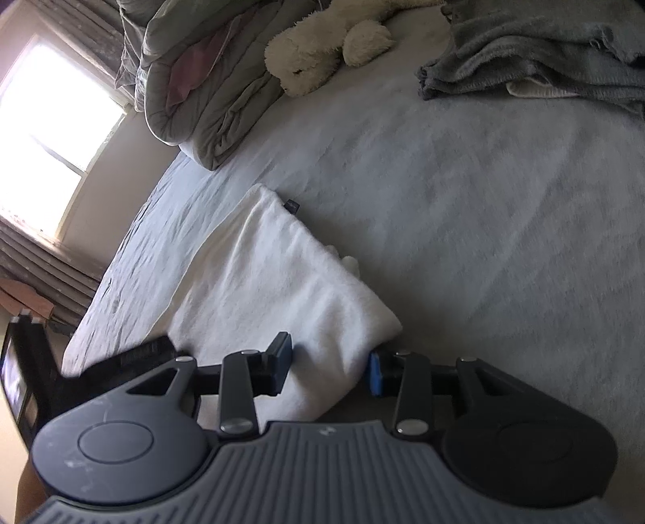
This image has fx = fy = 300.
(1) What depth does the camera see the point at column 508, row 372 at?
Solution: 9.8cm
(2) Please compare the point at column 115, row 226 and the point at column 157, row 70 and say which is nearer to the camera.
Solution: the point at column 157, row 70
(3) What's the length of the vector from the point at column 374, row 161 to the point at column 374, row 53?
Solution: 20.4cm
(4) Find the distance between the point at column 376, row 229 and the camera.
Solution: 18.7cm
(5) Camera-wise, the point at column 374, row 53 or the point at column 496, row 102, which is closer?
Solution: the point at column 496, row 102
